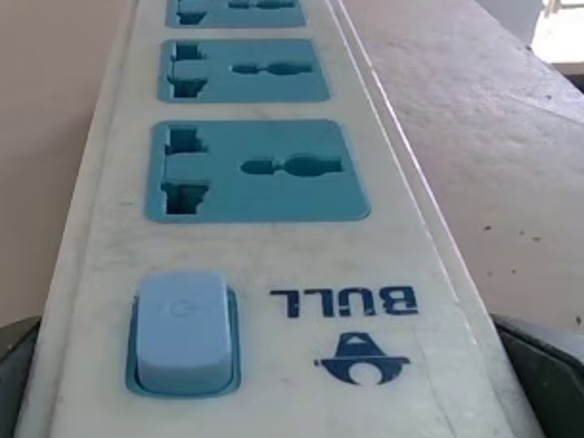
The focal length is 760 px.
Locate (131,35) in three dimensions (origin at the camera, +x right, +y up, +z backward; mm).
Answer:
(-38, 43, -178)

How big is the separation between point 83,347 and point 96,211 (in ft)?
0.103

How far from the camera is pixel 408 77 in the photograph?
235 millimetres

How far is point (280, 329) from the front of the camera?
0.300ft

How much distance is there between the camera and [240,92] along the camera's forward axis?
0.149 m

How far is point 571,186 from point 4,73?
0.539 ft

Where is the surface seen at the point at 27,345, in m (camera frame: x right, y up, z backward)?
(-0.032, -0.015, -0.088)

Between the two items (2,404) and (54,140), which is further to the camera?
(54,140)

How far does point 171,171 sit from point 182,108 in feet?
0.079

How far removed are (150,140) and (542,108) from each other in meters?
0.127

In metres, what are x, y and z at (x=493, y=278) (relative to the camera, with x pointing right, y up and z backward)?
(0.039, -0.012, -0.154)

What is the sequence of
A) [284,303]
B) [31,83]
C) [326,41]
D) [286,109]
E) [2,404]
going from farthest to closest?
1. [31,83]
2. [326,41]
3. [286,109]
4. [284,303]
5. [2,404]

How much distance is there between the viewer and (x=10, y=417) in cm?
7.7

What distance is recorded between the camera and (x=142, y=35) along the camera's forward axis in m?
0.176

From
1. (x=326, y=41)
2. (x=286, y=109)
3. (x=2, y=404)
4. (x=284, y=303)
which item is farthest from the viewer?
(x=326, y=41)

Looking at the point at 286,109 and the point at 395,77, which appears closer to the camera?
the point at 286,109

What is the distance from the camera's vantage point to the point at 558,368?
8.2 centimetres

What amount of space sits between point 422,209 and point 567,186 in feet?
0.262

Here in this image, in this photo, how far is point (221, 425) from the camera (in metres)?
0.078

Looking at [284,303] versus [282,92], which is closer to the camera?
[284,303]

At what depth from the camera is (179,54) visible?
17.0 centimetres

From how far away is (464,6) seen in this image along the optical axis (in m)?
0.289
